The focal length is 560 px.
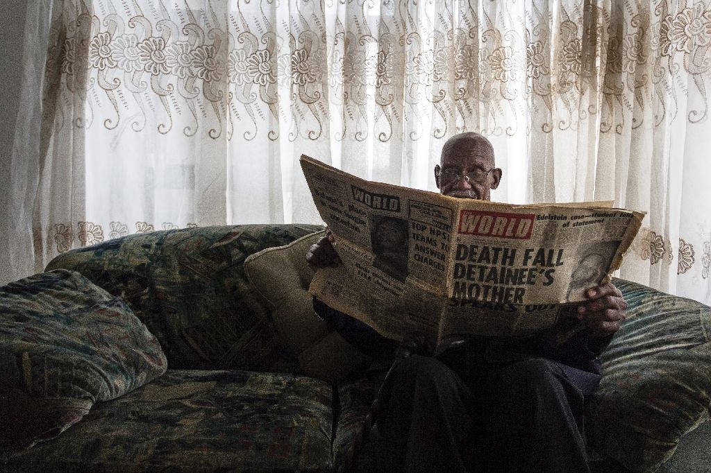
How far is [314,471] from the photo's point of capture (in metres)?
1.04

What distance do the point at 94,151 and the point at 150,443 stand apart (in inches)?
49.5

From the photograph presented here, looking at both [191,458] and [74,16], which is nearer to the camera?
[191,458]

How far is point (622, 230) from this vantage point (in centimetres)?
92

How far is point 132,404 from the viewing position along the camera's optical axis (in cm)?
119

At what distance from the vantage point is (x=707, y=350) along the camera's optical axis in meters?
1.09

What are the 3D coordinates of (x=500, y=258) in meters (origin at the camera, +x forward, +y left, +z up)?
(0.90, -0.23, -0.03)

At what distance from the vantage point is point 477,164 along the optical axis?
4.37ft

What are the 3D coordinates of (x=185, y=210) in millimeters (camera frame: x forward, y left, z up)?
(1964, 592, 91)

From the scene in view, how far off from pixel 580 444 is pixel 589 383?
0.72 feet

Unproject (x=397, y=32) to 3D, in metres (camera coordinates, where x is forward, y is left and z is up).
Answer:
(1.92, -0.14, 0.69)

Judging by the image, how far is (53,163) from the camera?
193cm

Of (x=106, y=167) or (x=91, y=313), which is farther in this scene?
(x=106, y=167)

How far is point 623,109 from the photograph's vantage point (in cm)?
195

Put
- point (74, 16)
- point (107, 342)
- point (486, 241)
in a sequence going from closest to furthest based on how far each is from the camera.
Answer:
point (486, 241)
point (107, 342)
point (74, 16)

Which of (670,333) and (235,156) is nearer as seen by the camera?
(670,333)

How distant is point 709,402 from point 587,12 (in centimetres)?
142

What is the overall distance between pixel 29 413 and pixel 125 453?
0.18 meters

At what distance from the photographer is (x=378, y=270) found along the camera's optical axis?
101cm

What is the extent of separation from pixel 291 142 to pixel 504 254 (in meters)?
1.22

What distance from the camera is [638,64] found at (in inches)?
75.4

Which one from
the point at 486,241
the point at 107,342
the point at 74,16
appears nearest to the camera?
the point at 486,241

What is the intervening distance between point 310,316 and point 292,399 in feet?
0.77
